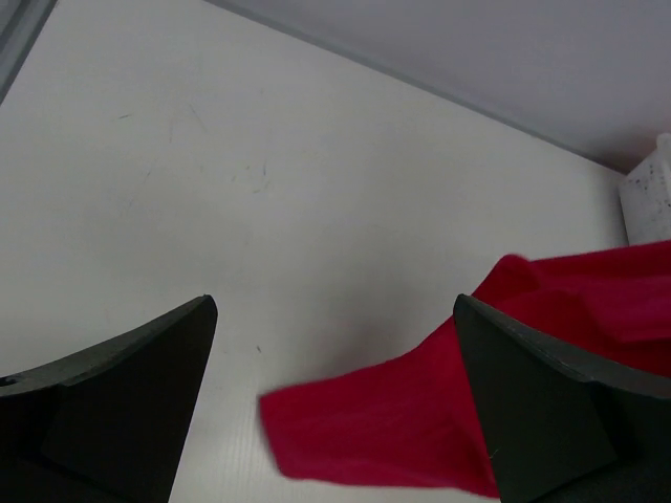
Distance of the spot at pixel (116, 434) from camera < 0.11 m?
Yes
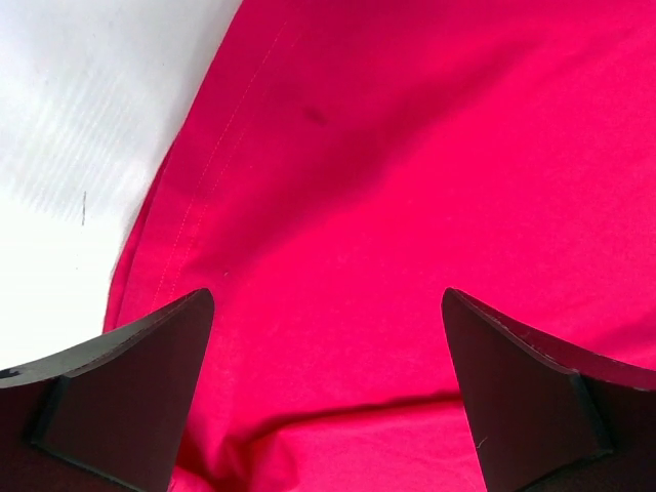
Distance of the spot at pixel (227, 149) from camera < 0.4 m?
Yes
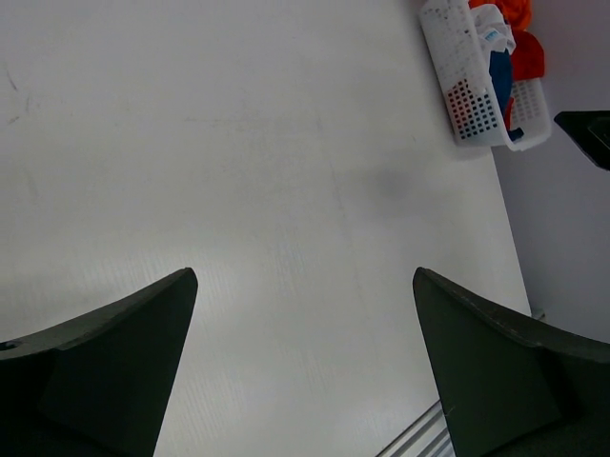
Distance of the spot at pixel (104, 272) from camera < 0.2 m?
No
